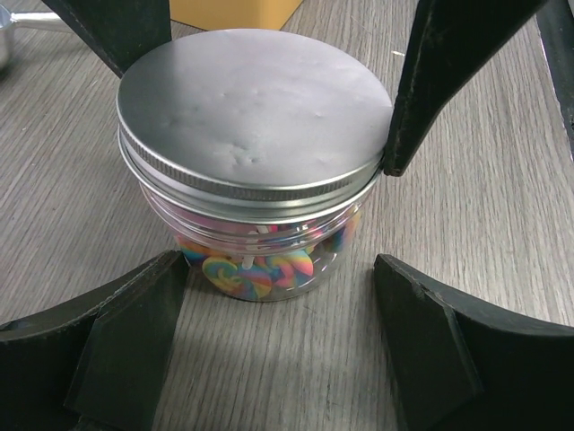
Which way to the small yellow box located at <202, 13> from the tool tip, left or right?
Hmm, left.

Compute the distance along the gripper's forward axis from the finger tips to the small yellow box.
166 mm in the pointing direction.

Could you estimate how far the lid located at <247, 125> is from the fingertips of the gripper?
Approximately 70 mm.

